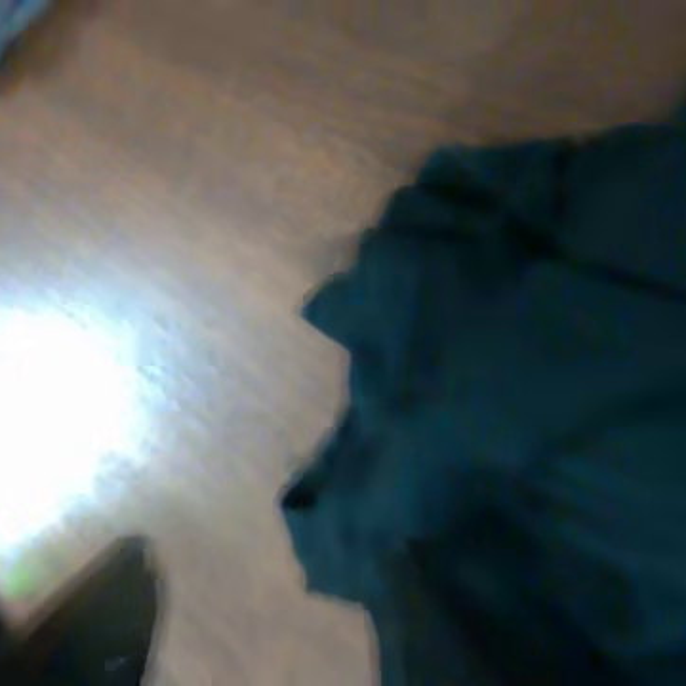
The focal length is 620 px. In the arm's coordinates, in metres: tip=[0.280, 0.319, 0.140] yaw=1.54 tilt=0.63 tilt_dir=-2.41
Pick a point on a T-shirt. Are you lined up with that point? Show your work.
T-shirt: pixel (559, 382)
Going straight down, the gripper lands at: (435, 449)
Error right in the image ≈ 0.038 m
Error up in the image ≈ 0.023 m
Image right, in the arm's axes = (cos(yaw), sin(yaw)) = (cos(1.54), sin(1.54)) = (0.031, 1.000)
Image up, in the arm's axes = (-sin(yaw), cos(yaw)) = (-1.000, 0.031)
Move = error right × image right + error up × image up = 0.038 × (0.031, 1.000) + 0.023 × (-1.000, 0.031) = (-0.022, 0.039) m
Target = tip + move = (0.280, 0.319) + (-0.022, 0.039) = (0.258, 0.358) m
Distance to move = √((-0.022)² + 0.039²) = 0.045 m
Lined up (within 0.02 m)? 0.045 ≥ 0.02, so no
